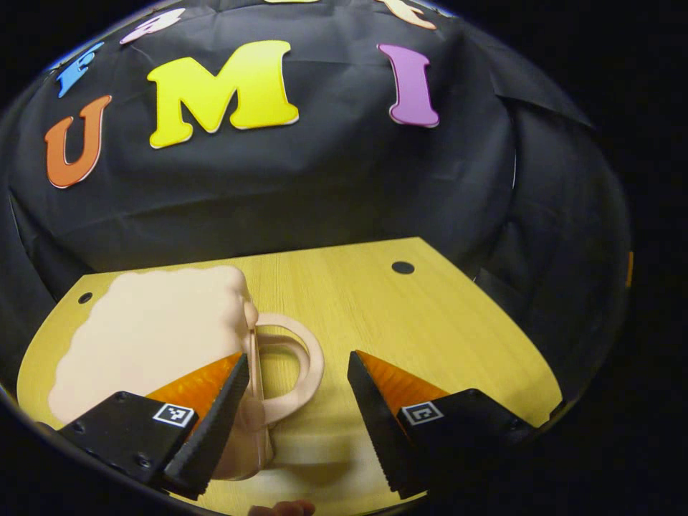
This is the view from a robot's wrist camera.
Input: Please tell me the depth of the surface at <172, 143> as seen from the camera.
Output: Somewhere near 33.5 centimeters.
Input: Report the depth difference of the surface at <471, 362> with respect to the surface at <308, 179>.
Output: Close to -20.5 centimeters.
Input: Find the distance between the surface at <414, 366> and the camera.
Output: The surface at <414, 366> sits about 27.8 centimeters away.
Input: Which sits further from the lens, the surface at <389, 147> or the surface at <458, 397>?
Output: The surface at <389, 147> is farther.
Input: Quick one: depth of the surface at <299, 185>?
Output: 48.3 centimeters from the camera.
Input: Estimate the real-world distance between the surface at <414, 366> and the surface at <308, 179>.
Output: Close to 45.6 centimeters.
